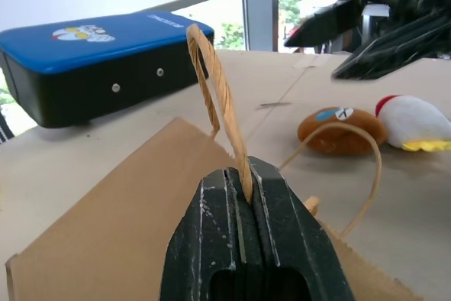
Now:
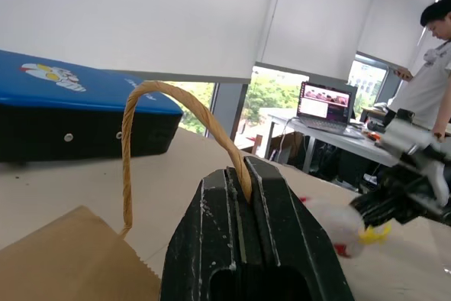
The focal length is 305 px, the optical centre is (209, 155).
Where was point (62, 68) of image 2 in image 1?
[88, 24]
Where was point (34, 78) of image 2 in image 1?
[67, 41]
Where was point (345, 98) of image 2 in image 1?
out of view
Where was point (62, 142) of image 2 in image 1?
[111, 94]
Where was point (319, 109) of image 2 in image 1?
out of view
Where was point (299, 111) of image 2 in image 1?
out of view
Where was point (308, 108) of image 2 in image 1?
out of view
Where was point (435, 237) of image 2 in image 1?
out of view
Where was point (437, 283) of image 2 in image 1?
out of view
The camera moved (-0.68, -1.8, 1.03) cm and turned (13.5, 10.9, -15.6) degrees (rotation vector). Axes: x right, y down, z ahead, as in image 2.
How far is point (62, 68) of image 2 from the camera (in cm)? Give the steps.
Match in image 1: (88, 24)
Lens distortion: small
Corrected for the turn = (88, 24) rotated by (-13.5, -10.9, 15.6) degrees = (61, 60)
Parallax in y = 60 - 68 = -8 px, too small to triangulate
Depth ≈ 50.7 cm
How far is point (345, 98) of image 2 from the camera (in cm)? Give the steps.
Match in image 1: out of view, so can't triangulate
Depth ≈ 159.3 cm
